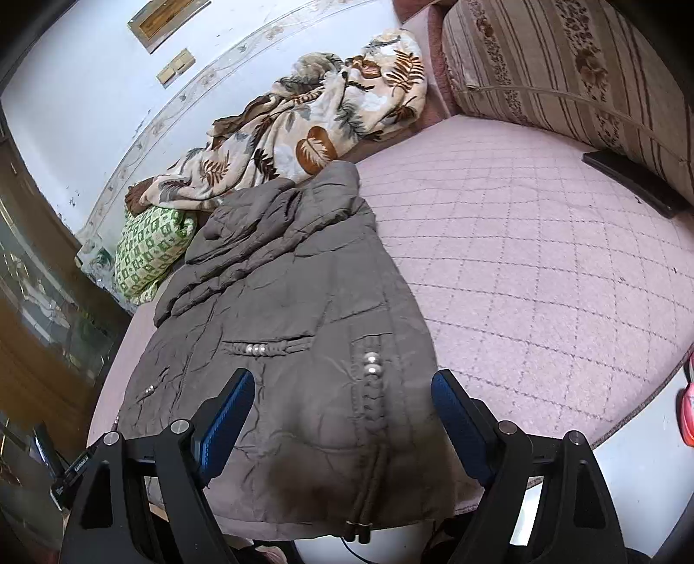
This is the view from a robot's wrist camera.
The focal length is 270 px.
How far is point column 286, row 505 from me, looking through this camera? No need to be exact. About 13 cm.
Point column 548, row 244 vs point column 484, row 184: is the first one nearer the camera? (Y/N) Y.
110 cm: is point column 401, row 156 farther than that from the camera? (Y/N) N.
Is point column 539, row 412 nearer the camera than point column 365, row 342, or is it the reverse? Point column 539, row 412.
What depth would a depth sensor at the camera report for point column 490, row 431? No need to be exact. About 7 cm.
